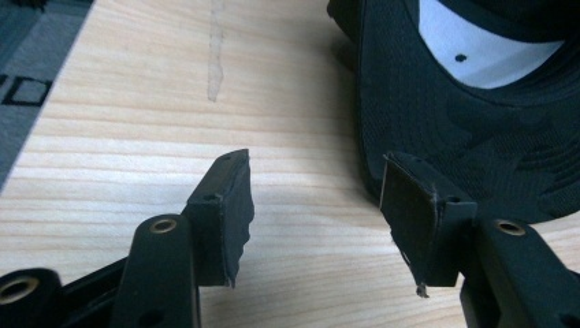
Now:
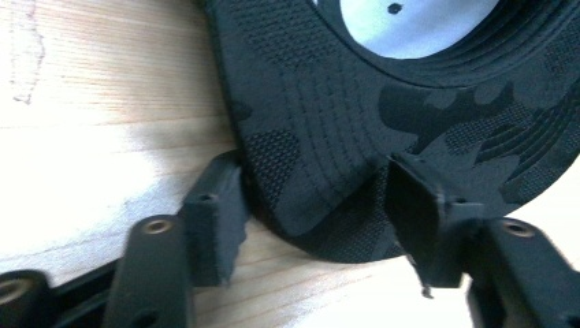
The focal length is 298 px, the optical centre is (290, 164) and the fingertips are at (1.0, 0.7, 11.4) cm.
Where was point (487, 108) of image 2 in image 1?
[530, 128]
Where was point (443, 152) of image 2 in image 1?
[490, 153]
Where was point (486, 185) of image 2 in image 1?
[522, 191]
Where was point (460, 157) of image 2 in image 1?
[503, 162]
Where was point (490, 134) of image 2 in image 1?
[530, 149]
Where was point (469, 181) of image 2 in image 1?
[509, 184]
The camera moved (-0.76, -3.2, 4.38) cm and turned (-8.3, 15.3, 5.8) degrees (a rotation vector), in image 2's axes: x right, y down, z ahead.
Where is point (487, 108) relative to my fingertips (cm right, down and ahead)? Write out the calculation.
In image 1: (530, 128)
Lens distortion: small
Without the rotation = (530, 128) rotated by (8.3, -15.3, -5.8) degrees = (419, 74)
Disparity in x = 419 - 487 = -68 px
Pixels from centre = 419 - 290 = 129 px
Depth = (focal length * move right - pixels from centre * move ahead) / disparity = (298 * (-0.76) - 129 * 4.38) / (-68) = (-226.48 - 565.02) / (-68) = -791.5 / (-68) = 11.6 cm
Right of the camera = (x - centre x) * depth / focal length = (487 - 290) * 11.6 / 298 = 7.7 cm
Down from the camera = (y - centre y) * depth / focal length = (108 - 164) * 11.6 / 298 = -2.2 cm
From the fingertips = (right, down, depth) - fingertips = (7.7, -2.2, 11.6) - (1.0, 0.7, 11.4) = (6.7, -2.9, 0.2) cm
Between the fingers? no
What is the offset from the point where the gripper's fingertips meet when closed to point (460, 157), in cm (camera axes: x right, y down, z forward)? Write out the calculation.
In image 1: (503, 162)
Lens distortion: small
Without the rotation = (503, 162) rotated by (8.3, -15.3, -5.8) degrees = (399, 106)
Disparity in x = 399 - 460 = -61 px
Pixels from centre = 399 - 290 = 109 px
Depth = (focal length * move right - pixels from centre * move ahead) / disparity = (298 * (-0.76) - 109 * 4.38) / (-61) = (-226.48 - 477.42) / (-61) = -703.9 / (-61) = 11.5 cm
Right of the camera = (x - centre x) * depth / focal length = (460 - 290) * 11.5 / 298 = 6.6 cm
Down from the camera = (y - centre y) * depth / focal length = (157 - 164) * 11.5 / 298 = -0.3 cm
From the fingertips = (right, down, depth) - fingertips = (6.6, -0.3, 11.5) - (1.0, 0.7, 11.4) = (5.6, -1.0, 0.1) cm
Between the fingers? no
